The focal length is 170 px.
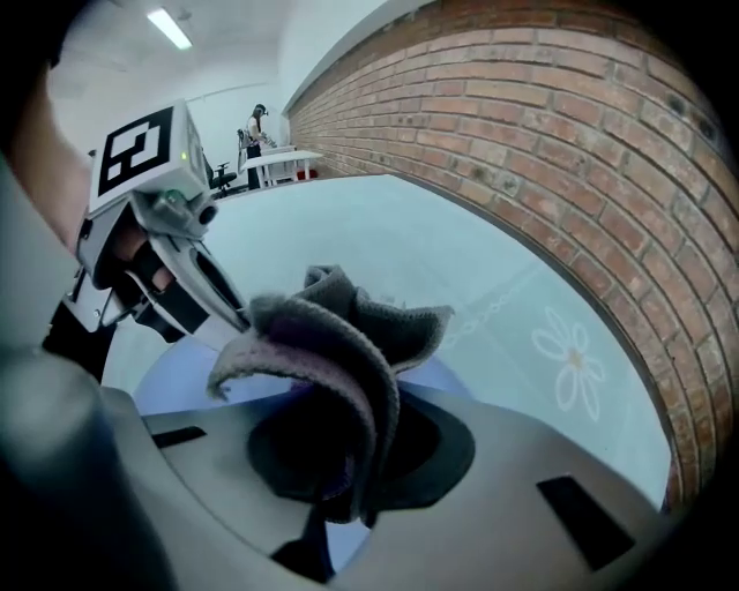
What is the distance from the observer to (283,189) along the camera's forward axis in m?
0.432

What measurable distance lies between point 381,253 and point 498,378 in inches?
7.60

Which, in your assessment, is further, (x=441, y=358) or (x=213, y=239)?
(x=213, y=239)

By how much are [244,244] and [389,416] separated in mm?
303

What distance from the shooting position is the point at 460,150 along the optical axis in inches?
15.54

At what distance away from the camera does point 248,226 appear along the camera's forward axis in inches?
11.09

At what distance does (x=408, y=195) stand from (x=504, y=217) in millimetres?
259

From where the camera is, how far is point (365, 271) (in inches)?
8.13

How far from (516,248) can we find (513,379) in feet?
0.888

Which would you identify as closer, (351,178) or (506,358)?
(506,358)

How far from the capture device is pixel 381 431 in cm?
7.8

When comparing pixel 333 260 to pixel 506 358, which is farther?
pixel 333 260

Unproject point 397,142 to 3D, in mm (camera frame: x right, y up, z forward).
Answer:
(122, 620, 590)

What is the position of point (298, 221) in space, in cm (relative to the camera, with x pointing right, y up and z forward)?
(-12.7, 12.9, 29.2)

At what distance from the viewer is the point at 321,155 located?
3.743 ft

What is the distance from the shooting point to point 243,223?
294 millimetres

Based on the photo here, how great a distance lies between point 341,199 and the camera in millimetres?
369

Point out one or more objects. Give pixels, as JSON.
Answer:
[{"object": "grey cloth", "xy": [329, 336]}]
